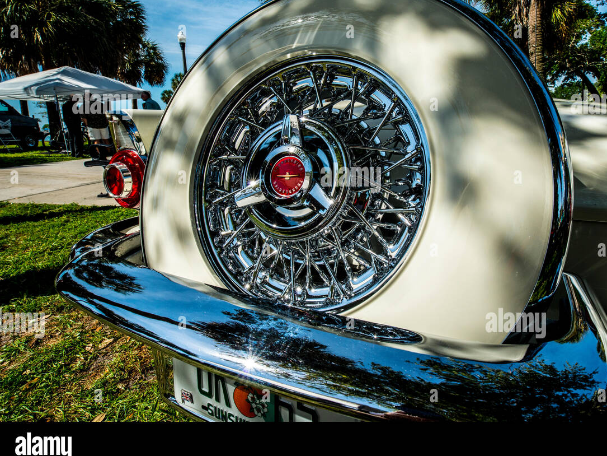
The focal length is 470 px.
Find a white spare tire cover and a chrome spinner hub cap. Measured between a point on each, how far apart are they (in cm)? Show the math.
White spare tire cover: at (461, 129), depth ≈ 63.7 cm
Chrome spinner hub cap: at (313, 183), depth ≈ 75.8 cm
Difference across the image ≈ 22.3 cm
Depth difference = 75.8 - 63.7 = 12.1 cm
Distance = sqrt(difference across the image^2 + depth difference^2) = sqrt(22.3^2 + 12.1^2) = 25.4 cm
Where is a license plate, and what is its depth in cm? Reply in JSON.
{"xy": [239, 400], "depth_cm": 71.5}
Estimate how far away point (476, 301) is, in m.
0.630
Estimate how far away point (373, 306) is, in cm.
69.7
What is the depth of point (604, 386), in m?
0.543
